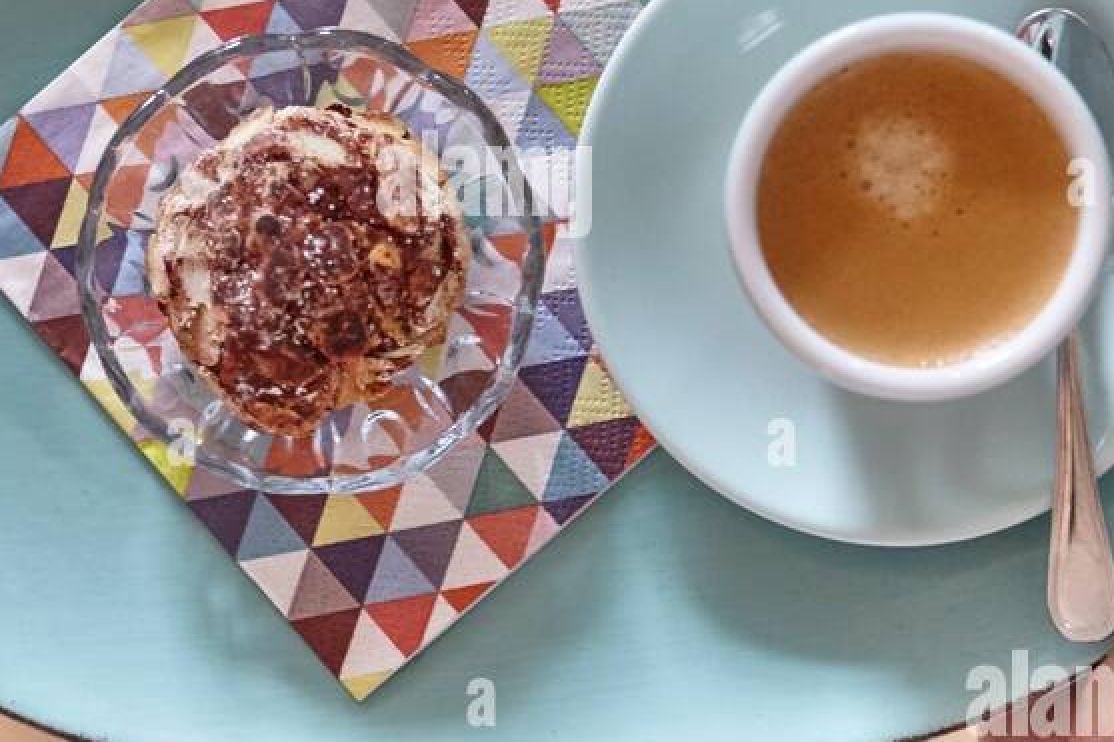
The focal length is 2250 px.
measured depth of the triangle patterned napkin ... 48.2 cm
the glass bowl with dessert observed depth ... 46.7 cm
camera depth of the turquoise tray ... 48.4 cm
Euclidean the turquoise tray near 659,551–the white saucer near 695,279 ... 6.0 cm
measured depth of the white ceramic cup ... 43.8 cm
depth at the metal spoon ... 45.9 cm
